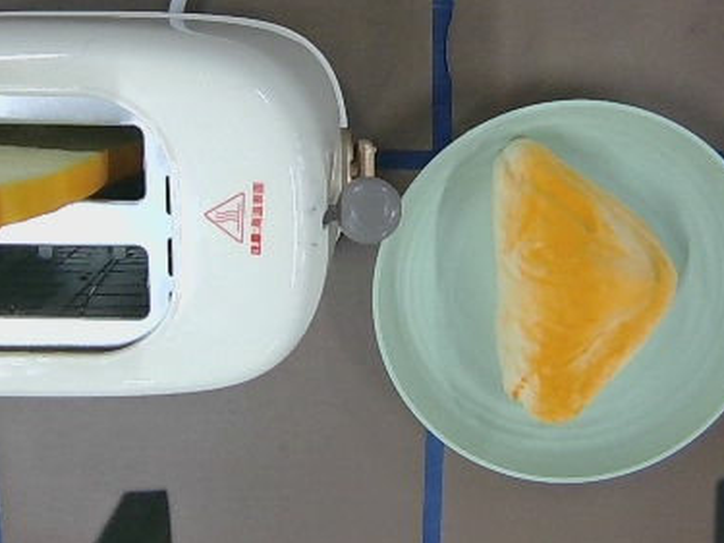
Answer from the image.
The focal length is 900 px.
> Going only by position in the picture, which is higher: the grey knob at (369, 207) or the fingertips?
the grey knob at (369, 207)
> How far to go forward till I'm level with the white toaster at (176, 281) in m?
0.145
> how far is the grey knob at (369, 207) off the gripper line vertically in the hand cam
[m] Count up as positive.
0.030
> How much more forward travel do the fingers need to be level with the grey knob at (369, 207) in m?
0.165
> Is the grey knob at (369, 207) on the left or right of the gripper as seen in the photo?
left
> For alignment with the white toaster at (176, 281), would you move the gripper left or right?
left
